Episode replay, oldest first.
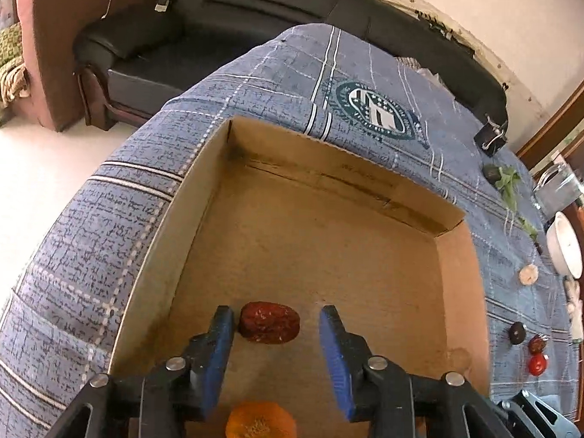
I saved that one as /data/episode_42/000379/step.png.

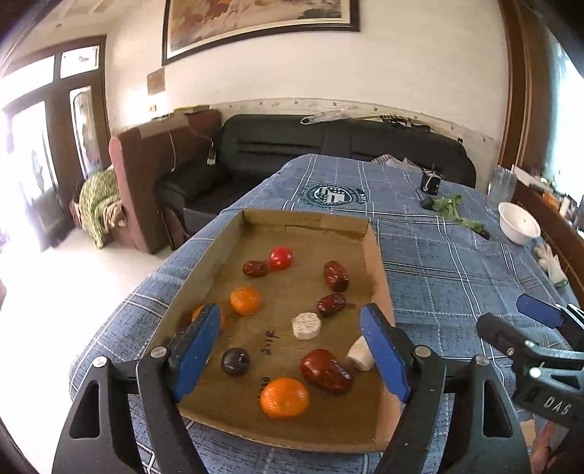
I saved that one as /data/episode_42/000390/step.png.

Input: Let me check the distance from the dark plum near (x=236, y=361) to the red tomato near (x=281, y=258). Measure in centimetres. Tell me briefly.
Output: About 13.9 cm.
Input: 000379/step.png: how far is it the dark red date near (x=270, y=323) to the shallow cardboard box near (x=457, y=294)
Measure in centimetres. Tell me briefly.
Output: ~15.2 cm
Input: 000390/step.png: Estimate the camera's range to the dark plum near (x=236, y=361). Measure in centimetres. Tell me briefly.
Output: 16.5 cm.
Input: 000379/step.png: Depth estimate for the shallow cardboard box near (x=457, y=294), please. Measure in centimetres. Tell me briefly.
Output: Around 16.9 cm.
